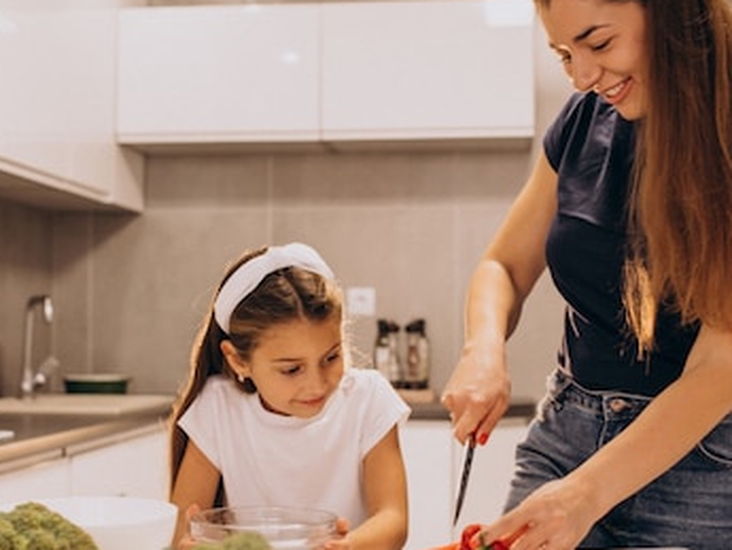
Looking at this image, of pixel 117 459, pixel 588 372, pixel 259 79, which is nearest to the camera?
pixel 588 372

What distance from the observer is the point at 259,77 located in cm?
358

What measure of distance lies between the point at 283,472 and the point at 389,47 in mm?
1975

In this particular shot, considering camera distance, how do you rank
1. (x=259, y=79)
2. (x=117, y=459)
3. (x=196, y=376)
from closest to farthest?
(x=196, y=376), (x=117, y=459), (x=259, y=79)

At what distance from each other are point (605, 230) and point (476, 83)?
199 cm

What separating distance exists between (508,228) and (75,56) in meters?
1.96

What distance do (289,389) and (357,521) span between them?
0.28 meters

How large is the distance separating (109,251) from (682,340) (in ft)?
9.20

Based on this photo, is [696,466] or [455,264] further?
[455,264]

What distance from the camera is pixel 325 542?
965 mm

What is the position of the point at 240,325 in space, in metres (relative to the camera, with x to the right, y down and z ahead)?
(-0.21, 0.08, 1.80)

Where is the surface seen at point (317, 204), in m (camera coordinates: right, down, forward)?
(-0.17, -0.25, 3.88)

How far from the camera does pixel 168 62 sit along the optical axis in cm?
363

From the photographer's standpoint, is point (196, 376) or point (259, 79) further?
point (259, 79)

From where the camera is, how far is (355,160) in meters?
3.87

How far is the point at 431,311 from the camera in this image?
3.82m

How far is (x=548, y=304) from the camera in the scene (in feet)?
12.3

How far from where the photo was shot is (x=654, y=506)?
150cm

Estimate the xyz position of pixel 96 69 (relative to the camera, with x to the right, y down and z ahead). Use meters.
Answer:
(-0.85, -0.65, 3.47)

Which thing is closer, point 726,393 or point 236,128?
point 726,393

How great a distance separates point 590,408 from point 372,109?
208 centimetres

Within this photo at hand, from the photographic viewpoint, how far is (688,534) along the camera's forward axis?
148 cm

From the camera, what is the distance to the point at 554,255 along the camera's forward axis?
1652 mm
